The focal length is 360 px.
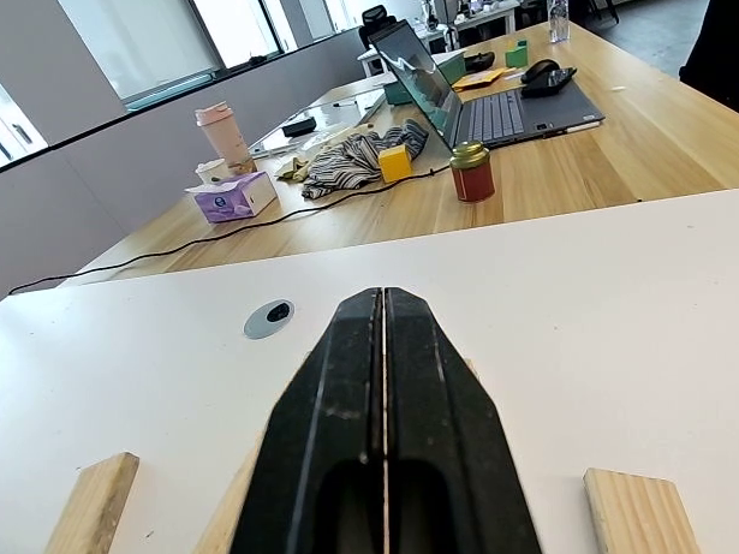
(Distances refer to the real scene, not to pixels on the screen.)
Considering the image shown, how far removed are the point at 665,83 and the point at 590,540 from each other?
0.757m

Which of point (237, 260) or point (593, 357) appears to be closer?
point (593, 357)

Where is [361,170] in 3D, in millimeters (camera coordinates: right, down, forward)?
(-15, -202, 694)

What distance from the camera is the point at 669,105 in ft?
1.773

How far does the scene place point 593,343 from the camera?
9.96 inches

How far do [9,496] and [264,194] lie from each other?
1.946ft

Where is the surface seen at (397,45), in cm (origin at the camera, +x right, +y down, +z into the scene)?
(5.4, -45.4, 72.7)

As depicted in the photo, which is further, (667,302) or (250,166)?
(250,166)

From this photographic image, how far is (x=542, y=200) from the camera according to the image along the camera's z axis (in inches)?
17.64

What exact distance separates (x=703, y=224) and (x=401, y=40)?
2.183 feet

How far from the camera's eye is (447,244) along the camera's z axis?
41.0 cm

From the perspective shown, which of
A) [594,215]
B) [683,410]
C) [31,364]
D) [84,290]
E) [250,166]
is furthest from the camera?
[250,166]

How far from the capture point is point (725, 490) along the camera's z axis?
16.4 cm

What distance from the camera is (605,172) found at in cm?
45.1

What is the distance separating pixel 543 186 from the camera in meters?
0.473

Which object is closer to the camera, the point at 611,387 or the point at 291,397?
the point at 291,397

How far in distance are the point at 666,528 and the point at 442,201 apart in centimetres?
44.3

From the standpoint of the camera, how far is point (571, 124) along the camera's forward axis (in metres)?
0.583

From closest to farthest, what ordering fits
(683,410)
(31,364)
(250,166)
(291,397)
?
(291,397)
(683,410)
(31,364)
(250,166)

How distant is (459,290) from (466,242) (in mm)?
79

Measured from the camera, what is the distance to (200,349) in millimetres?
404

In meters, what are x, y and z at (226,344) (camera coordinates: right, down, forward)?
(-0.153, 0.072, 0.395)

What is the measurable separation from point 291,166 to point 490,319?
71.3 cm
